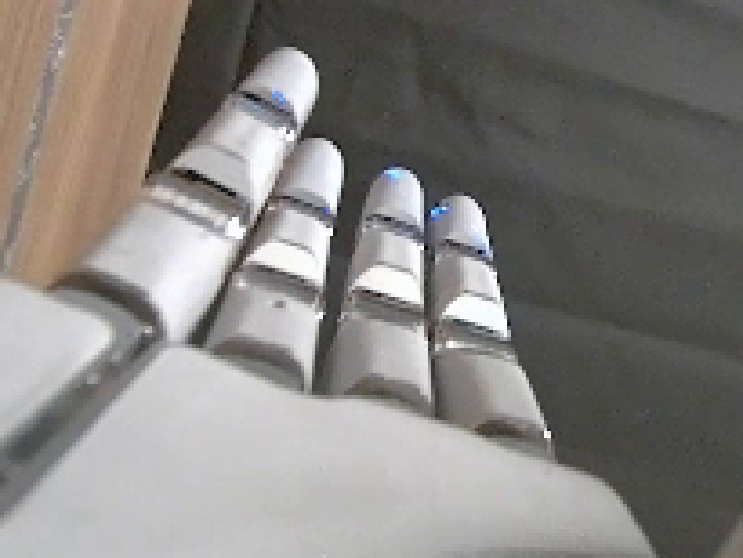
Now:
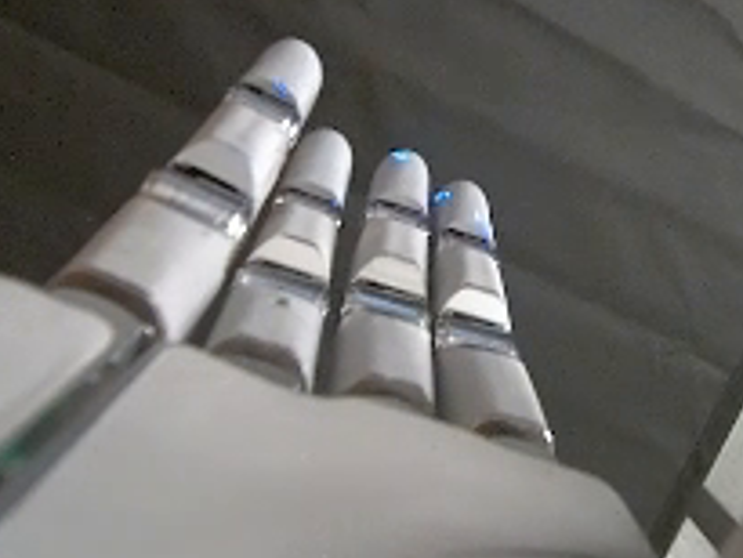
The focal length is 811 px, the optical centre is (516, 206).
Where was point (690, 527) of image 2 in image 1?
out of view
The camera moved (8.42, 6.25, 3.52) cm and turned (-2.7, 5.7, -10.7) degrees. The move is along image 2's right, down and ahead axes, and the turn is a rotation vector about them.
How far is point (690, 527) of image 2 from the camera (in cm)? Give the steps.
Same point in image 1: out of view, so can't triangulate
Estimated depth: about 84.9 cm
